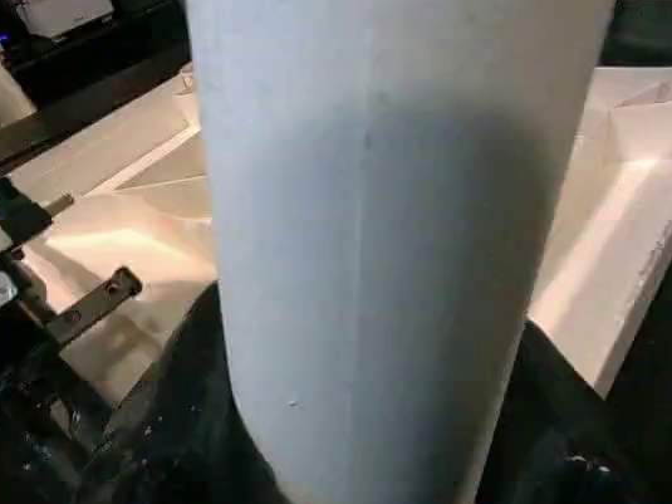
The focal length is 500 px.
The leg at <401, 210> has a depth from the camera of 0.05 metres.
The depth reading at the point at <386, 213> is 0.05 metres.
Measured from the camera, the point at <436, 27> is 0.04 metres away.
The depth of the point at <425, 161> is 0.04 metres.
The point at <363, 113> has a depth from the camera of 0.04 metres.
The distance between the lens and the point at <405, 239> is 0.05 metres.
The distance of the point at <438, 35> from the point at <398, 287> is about 0.02 metres.
